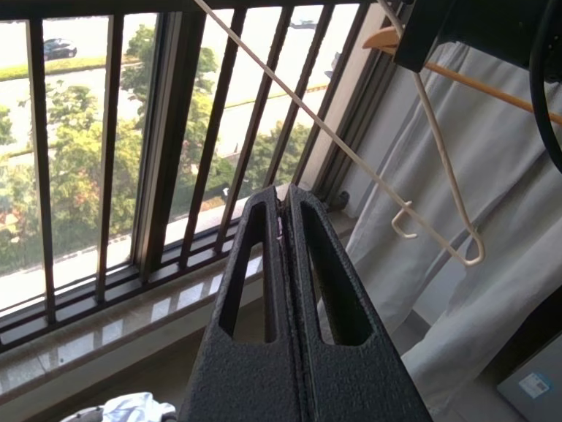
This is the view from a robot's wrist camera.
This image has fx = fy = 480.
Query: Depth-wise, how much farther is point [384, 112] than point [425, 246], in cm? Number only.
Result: 70
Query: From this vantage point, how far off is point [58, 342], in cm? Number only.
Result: 117
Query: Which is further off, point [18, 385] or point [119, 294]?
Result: point [119, 294]
